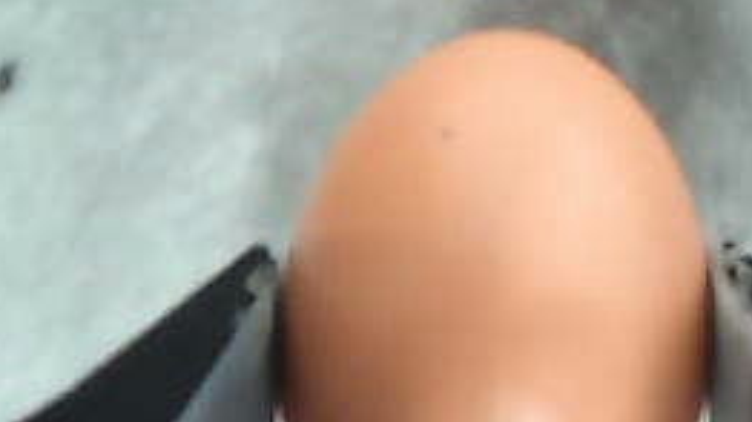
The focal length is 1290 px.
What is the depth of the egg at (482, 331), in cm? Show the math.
True span ~ 3.9 cm
Endpoints: (282, 331), (707, 331)
Span in the image = 707 - 282 = 425 px
Depth = focal length * true span / span in the image = 1290 * 3.9 / 425 = 11.8 cm
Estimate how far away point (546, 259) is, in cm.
11.2
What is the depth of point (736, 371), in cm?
11.6
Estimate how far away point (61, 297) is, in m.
0.161
